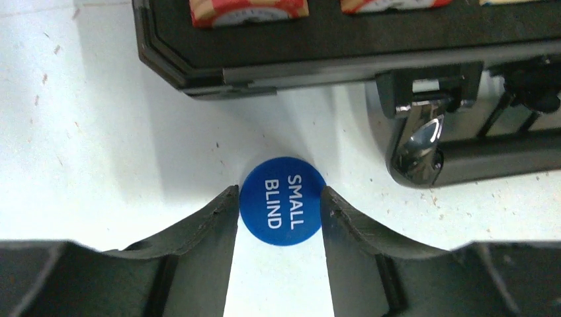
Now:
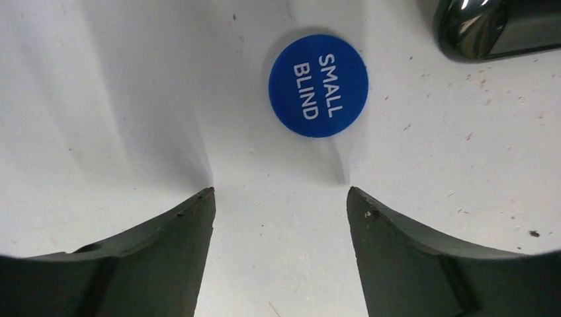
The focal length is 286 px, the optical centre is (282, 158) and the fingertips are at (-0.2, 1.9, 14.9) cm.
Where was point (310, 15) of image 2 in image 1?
[281, 141]
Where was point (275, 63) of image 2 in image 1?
[247, 176]
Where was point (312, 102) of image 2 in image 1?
[277, 213]
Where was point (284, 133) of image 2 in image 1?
[250, 237]
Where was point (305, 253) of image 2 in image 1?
out of view
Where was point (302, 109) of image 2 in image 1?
[267, 218]
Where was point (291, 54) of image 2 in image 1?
[263, 171]
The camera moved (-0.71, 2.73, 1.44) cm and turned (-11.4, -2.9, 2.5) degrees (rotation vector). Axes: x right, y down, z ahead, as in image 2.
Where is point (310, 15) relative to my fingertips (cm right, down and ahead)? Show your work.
Same point in image 1: (281, 141)
Lens distortion: small
Corrected for the turn = (281, 141) rotated by (11.4, 2.9, -2.5) degrees = (294, 82)
Disparity in y = 82 - 15 = 67 px
Pixels from centre = 82 - 158 = -76 px
Depth = (focal length · move down - pixels from centre · move ahead) / disparity = (286 · 2.73 - (-76) · 1.44) / 67 = (780.78 - (-109.44)) / 67 = 890.22 / 67 = 13.3 cm
Right of the camera = (x - centre x) · depth / focal length = (310 - 282) · 13.3 / 286 = 1.3 cm
Down from the camera = (y - centre y) · depth / focal length = (15 - 158) · 13.3 / 286 = -6.7 cm
Offset = (right, down, depth) - fingertips = (1.3, -6.7, 13.3) - (-0.2, 1.9, 14.9) = (1.5, -8.6, -1.6) cm
Would the fingertips close on that exact spot? no
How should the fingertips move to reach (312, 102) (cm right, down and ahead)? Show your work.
Same point in image 1: (277, 213)
Lens distortion: small
Corrected for the turn = (277, 213) rotated by (11.4, 2.9, -2.5) degrees = (293, 155)
Disparity in y = 155 - 102 = 53 px
Pixels from centre = 155 - 158 = -3 px
Depth = (focal length · move down - pixels from centre · move ahead) / disparity = (286 · 2.73 - (-3) · 1.44) / 53 = (780.78 - (-4.32)) / 53 = 785.1 / 53 = 14.8 cm
Right of the camera = (x - centre x) · depth / focal length = (312 - 282) · 14.8 / 286 = 1.6 cm
Down from the camera = (y - centre y) · depth / focal length = (102 - 158) · 14.8 / 286 = -2.9 cm
Offset = (right, down, depth) - fingertips = (1.6, -2.9, 14.8) - (-0.2, 1.9, 14.9) = (1.8, -4.8, -0.1) cm
Would the fingertips close on that exact spot? no
